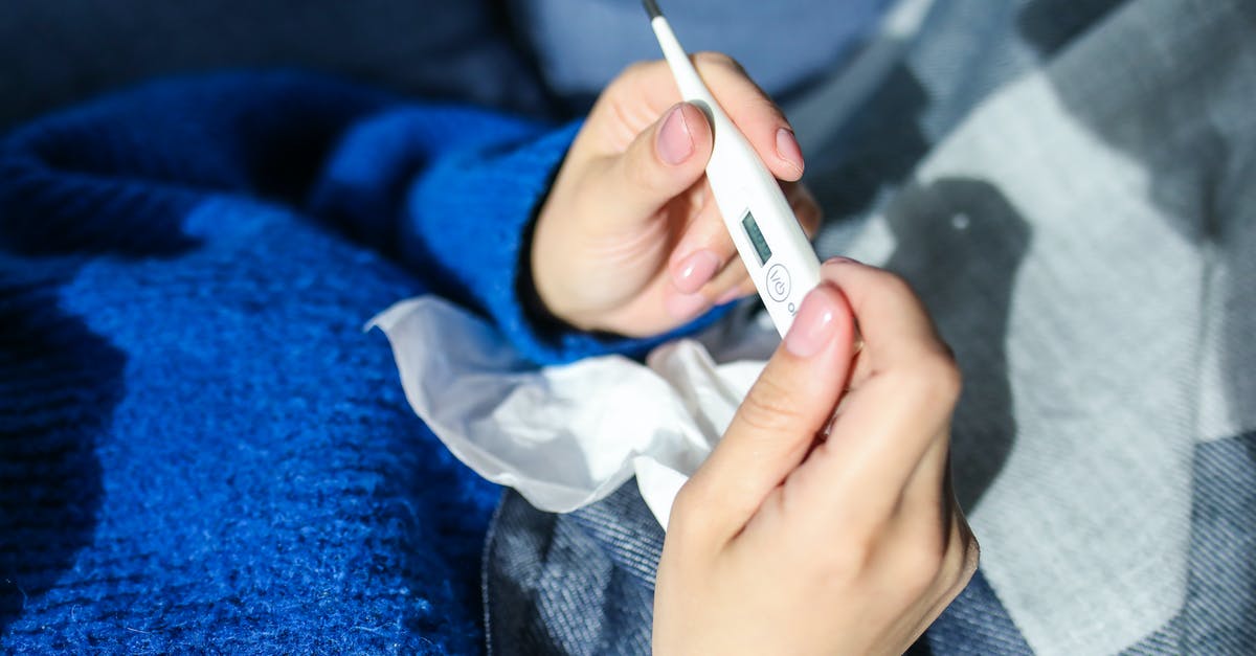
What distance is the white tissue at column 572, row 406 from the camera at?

40.9 cm.

